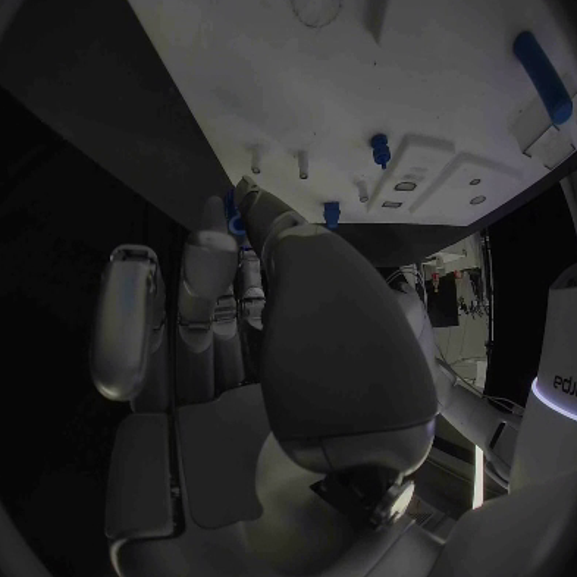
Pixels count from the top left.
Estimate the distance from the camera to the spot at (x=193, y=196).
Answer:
0.207 meters
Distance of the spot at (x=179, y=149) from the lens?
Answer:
0.134 meters
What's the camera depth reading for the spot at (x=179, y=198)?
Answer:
0.209 meters
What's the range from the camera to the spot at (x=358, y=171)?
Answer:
0.170 meters
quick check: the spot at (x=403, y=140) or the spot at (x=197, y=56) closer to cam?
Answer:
the spot at (x=197, y=56)
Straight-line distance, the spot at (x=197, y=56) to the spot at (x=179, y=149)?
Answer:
0.081 meters
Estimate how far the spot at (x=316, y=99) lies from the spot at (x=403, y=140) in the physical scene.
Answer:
0.080 meters
